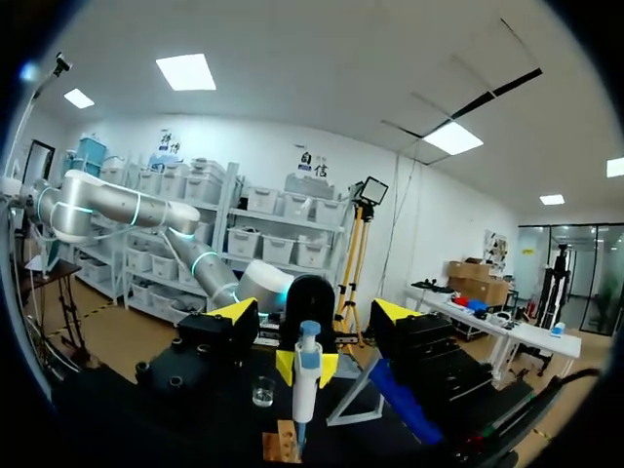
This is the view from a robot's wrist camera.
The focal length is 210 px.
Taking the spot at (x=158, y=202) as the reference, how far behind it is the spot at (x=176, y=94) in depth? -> Roughly 1.19 metres
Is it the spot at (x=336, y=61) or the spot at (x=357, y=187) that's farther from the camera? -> The spot at (x=357, y=187)
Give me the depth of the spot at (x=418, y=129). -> Roughly 1.98 metres
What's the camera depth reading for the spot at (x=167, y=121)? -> Roughly 2.07 metres
